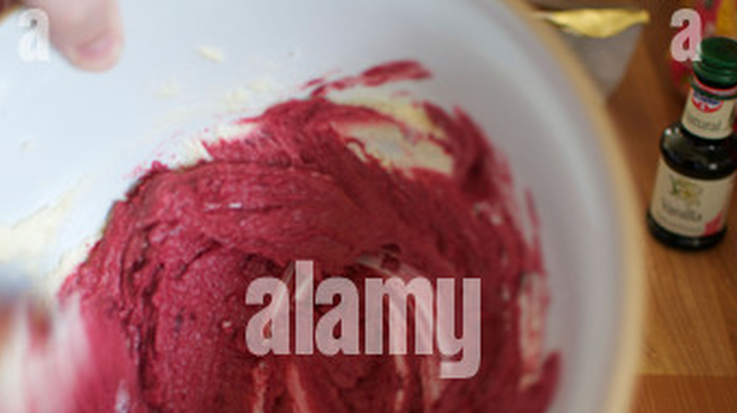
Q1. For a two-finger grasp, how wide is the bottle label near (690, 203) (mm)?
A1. About 32 millimeters

